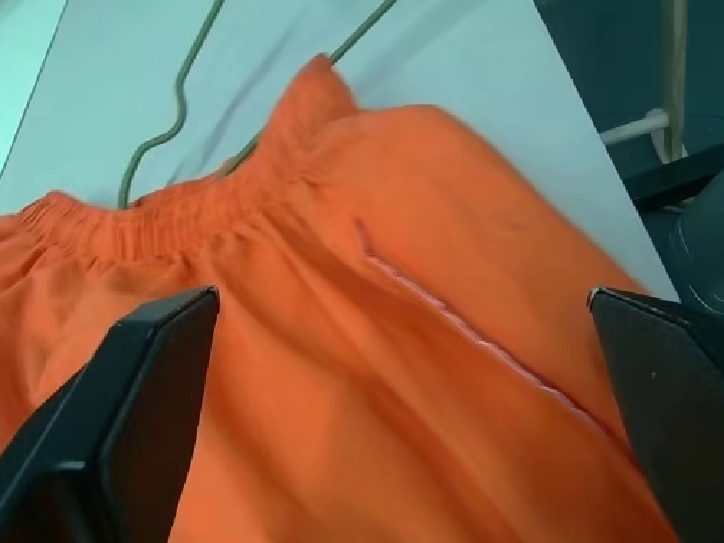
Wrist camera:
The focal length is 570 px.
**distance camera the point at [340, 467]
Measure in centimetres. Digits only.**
14.4

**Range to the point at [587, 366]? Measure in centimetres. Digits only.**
12.1

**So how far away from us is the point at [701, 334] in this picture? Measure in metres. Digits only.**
0.077

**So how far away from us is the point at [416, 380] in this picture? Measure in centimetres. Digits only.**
14.5

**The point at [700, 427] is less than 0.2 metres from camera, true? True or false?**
True.

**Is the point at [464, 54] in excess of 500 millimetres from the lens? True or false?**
False.

